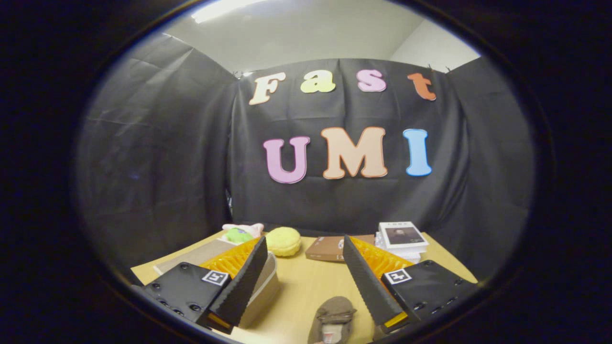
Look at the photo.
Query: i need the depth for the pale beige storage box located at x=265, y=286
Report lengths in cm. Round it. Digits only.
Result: 29
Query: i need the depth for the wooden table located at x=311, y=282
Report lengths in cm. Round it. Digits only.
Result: 41
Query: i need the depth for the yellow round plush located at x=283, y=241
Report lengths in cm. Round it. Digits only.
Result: 56
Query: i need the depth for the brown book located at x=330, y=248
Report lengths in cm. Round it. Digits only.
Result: 55
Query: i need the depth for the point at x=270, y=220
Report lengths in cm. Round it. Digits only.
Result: 102
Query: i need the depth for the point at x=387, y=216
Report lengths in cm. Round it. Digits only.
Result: 81
